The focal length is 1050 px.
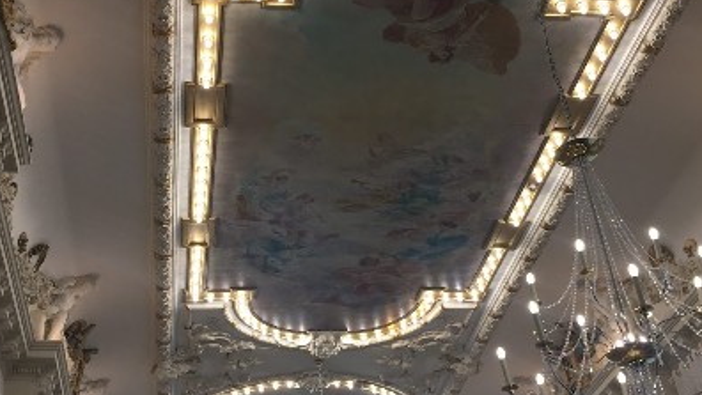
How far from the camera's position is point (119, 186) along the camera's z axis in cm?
1012

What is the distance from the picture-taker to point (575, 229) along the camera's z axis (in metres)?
11.4

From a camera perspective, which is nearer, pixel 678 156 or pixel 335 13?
pixel 335 13

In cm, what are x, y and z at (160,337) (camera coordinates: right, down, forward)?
(-232, 171, 1282)

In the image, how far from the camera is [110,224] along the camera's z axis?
419 inches

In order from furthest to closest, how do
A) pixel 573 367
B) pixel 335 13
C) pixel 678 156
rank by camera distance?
pixel 573 367 → pixel 678 156 → pixel 335 13

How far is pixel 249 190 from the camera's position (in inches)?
411

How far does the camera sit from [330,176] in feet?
33.7

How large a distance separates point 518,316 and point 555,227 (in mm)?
2071

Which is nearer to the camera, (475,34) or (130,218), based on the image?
(475,34)

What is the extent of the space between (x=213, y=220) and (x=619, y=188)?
4.14 meters

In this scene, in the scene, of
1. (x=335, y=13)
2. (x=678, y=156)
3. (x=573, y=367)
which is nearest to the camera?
(x=335, y=13)

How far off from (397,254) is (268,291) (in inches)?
66.0

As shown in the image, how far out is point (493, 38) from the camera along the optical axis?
876 centimetres

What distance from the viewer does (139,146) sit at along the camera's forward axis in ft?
31.3

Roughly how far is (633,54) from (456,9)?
1702 millimetres

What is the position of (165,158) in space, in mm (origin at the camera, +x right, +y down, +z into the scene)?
(-1698, -357, 9629)

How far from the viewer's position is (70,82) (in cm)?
868

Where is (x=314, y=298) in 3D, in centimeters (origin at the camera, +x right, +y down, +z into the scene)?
(-44, 121, 1264)

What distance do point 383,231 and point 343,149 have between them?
5.37 ft

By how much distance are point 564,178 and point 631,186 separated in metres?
0.68

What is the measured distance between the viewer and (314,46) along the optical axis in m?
8.66

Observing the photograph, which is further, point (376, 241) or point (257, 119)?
point (376, 241)
